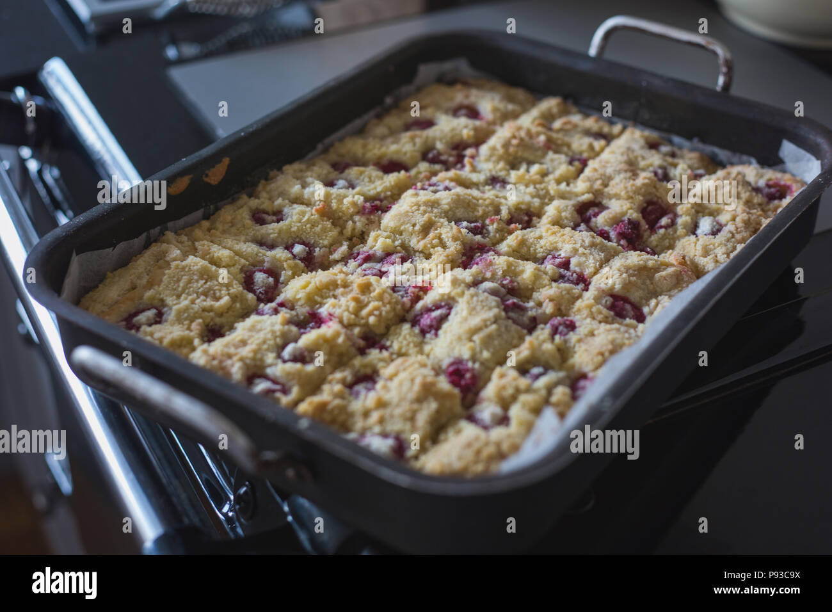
Query: Can you tell how far the metal tray handle @ (180, 412) is from the camera? [centimeters]
Result: 46.1
